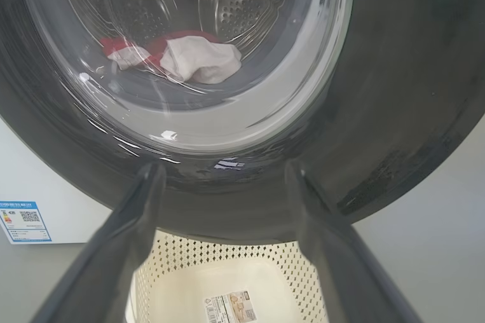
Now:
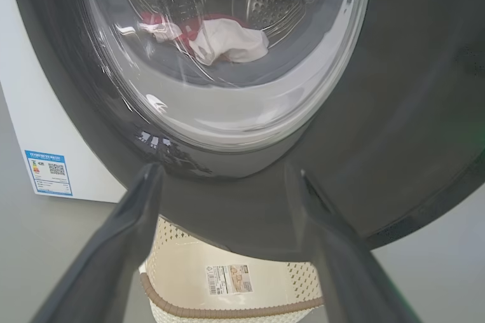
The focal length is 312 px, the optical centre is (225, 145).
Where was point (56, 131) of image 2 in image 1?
[24, 176]
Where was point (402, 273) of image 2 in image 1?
[409, 276]
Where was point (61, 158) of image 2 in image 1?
[33, 204]
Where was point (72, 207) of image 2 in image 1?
[53, 253]
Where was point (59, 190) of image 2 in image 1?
[36, 237]
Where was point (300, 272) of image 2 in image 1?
[305, 292]
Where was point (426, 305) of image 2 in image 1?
[438, 307]
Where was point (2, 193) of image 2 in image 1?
out of view
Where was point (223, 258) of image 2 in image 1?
[222, 284]
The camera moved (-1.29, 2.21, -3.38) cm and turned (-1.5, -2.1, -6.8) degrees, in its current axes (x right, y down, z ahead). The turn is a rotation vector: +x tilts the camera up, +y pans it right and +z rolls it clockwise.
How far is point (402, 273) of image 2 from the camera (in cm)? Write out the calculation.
In image 1: (409, 276)
Lens distortion: small
Corrected for the turn = (409, 276) rotated by (1.5, 2.1, 6.8) degrees = (406, 291)
Shift in y = 291 − 273 = 18 px
Pixels from centre = 291 − 145 = 146 px
Depth = (focal length × move down − pixels from centre × move ahead) / shift = (312 × 2.21 − 146 × (-3.38)) / 18 = (689.52 − (-493.48)) / 18 = 1183 / 18 = 65.7 cm
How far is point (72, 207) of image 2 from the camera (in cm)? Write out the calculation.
In image 1: (53, 253)
Lens distortion: small
Corrected for the turn = (53, 253) rotated by (1.5, 2.1, 6.8) degrees = (58, 222)
Shift in y = 222 − 207 = 15 px
Pixels from centre = 222 − 145 = 77 px
Depth = (focal length × move down − pixels from centre × move ahead) / shift = (312 × 2.21 − 77 × (-3.38)) / 15 = (689.52 − (-260.26)) / 15 = 949.78 / 15 = 63.3 cm
